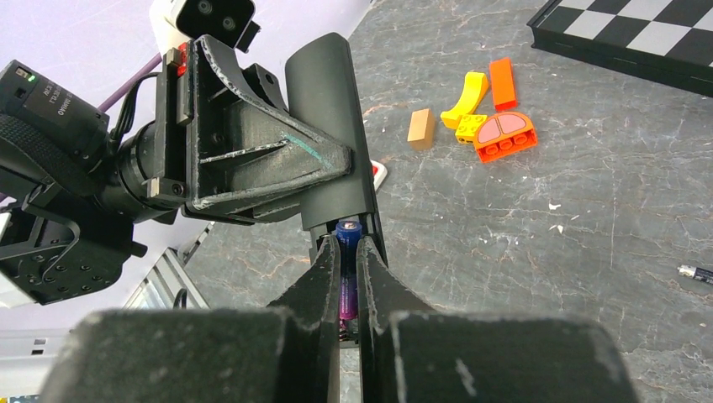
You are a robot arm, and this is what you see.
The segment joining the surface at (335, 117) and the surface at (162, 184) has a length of 0.090 metres.
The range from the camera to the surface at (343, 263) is 0.112 metres.
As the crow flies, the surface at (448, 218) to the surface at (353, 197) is 0.287 metres.
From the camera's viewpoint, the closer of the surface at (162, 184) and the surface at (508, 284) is the surface at (162, 184).
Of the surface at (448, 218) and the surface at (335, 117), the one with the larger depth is the surface at (448, 218).
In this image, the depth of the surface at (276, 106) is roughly 0.221 metres.
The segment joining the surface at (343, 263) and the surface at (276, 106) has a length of 0.140 metres.
